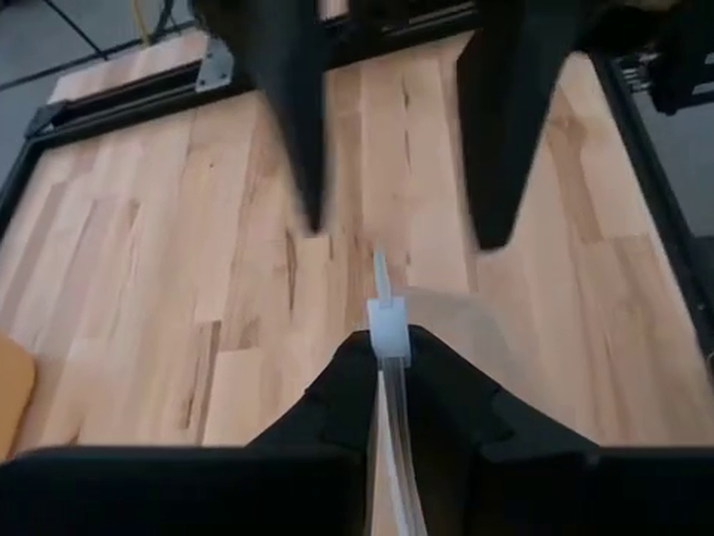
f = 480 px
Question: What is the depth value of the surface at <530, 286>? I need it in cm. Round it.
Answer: 38 cm

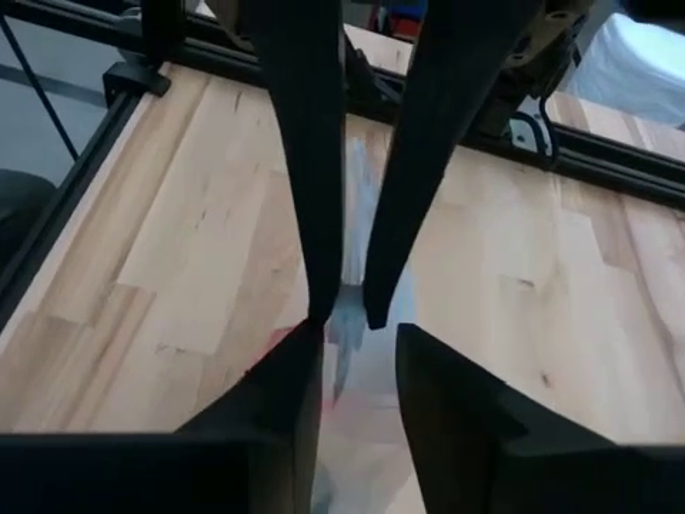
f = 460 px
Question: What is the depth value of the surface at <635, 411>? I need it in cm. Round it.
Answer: 40 cm

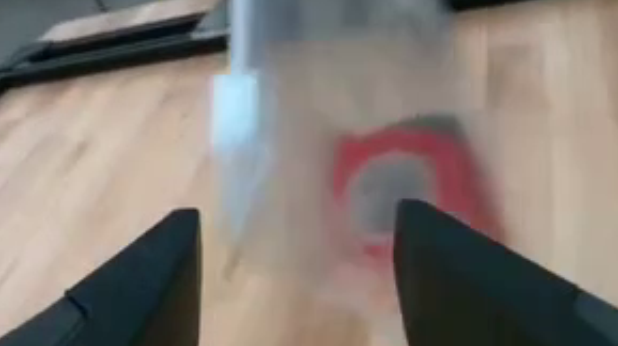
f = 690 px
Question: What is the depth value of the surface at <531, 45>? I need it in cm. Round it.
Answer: 57 cm

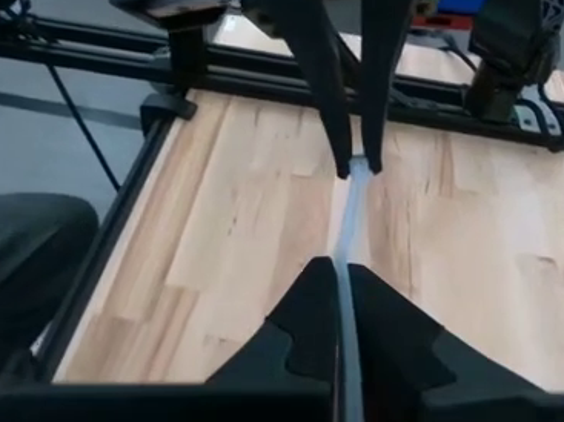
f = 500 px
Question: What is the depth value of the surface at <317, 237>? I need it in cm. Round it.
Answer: 47 cm

